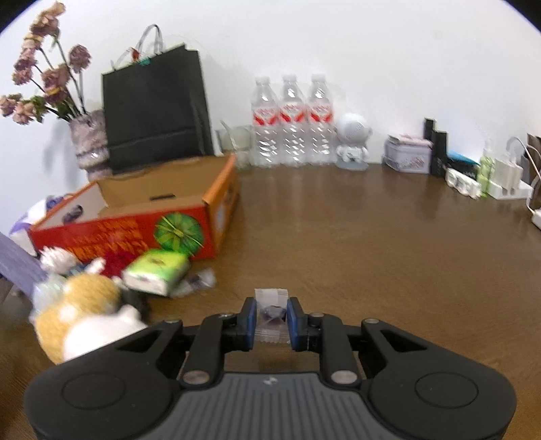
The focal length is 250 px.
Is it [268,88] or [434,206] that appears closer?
[434,206]

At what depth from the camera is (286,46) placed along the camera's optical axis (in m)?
0.456

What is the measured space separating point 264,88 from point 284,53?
4.31 inches

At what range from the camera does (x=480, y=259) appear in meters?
0.236

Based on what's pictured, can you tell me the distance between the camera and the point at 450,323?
6.81 inches

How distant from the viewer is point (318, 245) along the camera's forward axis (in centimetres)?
29.1

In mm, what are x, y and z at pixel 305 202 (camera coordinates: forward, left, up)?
(398, -55, 67)

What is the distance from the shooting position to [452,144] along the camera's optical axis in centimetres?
53.2

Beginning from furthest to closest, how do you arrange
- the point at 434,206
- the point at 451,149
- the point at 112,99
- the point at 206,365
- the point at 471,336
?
the point at 451,149 > the point at 112,99 > the point at 434,206 > the point at 471,336 > the point at 206,365

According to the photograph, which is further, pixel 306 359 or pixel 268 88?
pixel 268 88

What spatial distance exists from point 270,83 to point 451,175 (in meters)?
0.461

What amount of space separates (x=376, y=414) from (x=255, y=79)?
0.603m

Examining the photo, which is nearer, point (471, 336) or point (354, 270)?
point (471, 336)

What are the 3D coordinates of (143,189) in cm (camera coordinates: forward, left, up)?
(46.0, 26.1, 11.3)

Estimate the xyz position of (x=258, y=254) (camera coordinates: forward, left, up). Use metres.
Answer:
(0.286, 0.015, -0.012)

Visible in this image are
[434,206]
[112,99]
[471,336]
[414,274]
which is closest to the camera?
[471,336]

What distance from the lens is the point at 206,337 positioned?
0.255 feet

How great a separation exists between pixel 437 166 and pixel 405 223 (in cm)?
30.2

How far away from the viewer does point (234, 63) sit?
1.594 feet

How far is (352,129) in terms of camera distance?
494mm

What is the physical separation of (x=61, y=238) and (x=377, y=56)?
2.406 feet

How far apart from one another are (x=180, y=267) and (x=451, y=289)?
11.03 inches

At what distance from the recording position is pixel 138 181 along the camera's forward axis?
0.451m
